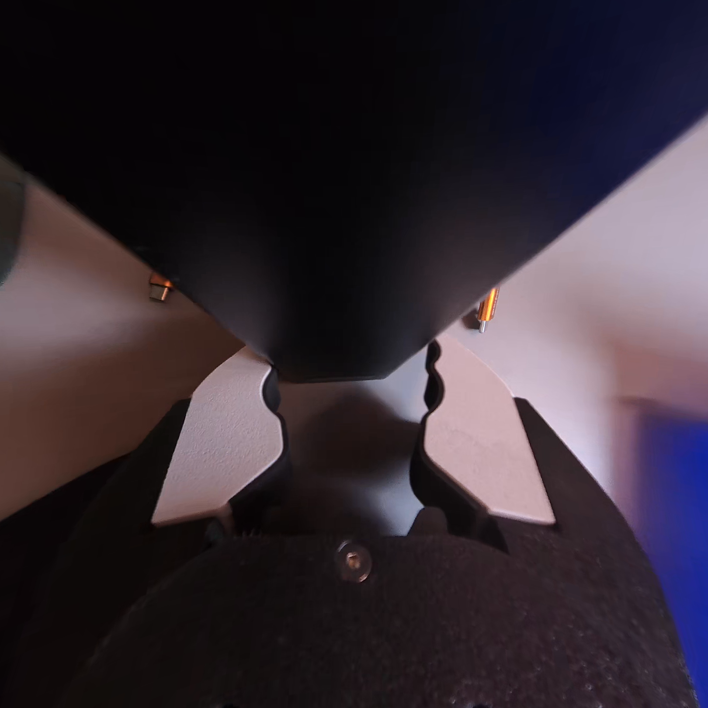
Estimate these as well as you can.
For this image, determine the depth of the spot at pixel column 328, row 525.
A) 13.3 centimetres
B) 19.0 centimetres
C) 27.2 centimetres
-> A
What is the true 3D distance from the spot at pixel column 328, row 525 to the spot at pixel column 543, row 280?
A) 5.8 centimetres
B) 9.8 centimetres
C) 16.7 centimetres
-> C
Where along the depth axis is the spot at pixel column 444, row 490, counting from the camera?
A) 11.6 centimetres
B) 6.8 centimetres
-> B
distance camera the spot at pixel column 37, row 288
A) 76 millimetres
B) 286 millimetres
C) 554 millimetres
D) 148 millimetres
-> D
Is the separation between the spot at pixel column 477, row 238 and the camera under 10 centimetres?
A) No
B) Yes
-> B
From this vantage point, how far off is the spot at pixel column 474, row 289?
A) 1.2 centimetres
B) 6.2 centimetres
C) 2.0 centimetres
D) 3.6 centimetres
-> B
